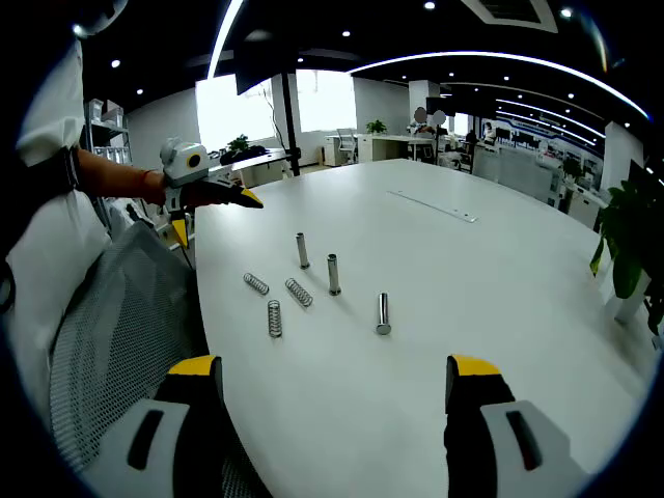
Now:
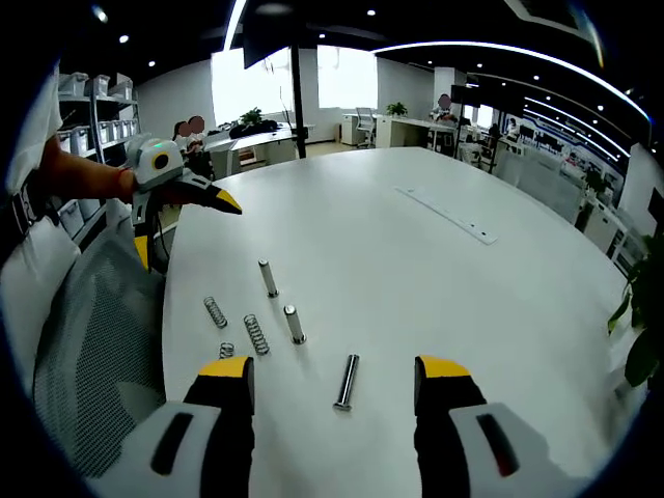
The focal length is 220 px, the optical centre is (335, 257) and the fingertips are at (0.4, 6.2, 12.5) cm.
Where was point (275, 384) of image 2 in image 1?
[320, 324]
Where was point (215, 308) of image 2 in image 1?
[255, 280]
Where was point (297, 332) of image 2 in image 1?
[334, 285]
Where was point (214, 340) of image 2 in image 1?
[259, 304]
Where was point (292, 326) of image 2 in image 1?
[331, 277]
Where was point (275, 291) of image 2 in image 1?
[307, 262]
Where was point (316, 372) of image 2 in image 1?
[354, 311]
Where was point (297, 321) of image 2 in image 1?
[335, 273]
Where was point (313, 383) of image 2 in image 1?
[353, 318]
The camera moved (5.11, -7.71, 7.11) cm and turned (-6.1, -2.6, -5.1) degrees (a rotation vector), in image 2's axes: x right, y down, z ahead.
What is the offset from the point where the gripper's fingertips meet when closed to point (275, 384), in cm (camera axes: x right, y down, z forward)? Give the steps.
Match in image 1: (320, 324)
Lens distortion: too large to triangulate
Estimated depth: about 19.1 cm
Right of the camera: about -6.2 cm
Down from the camera: about 12.9 cm
Offset = (right, down, depth) - fingertips = (-6.2, 12.9, 19.1) - (0.4, 6.2, 12.5) = (-6.6, 6.7, 6.6) cm
Would the fingertips close on that exact spot? no
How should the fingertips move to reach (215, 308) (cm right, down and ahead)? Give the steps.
Match in image 1: (255, 280)
Lens distortion: too large to triangulate
Estimated depth: about 25.4 cm
Right of the camera: about -16.0 cm
Down from the camera: about 6.8 cm
Offset = (right, down, depth) - fingertips = (-16.0, 6.8, 25.4) - (0.4, 6.2, 12.5) = (-16.4, 0.6, 12.9) cm
Would the fingertips close on that exact spot? no
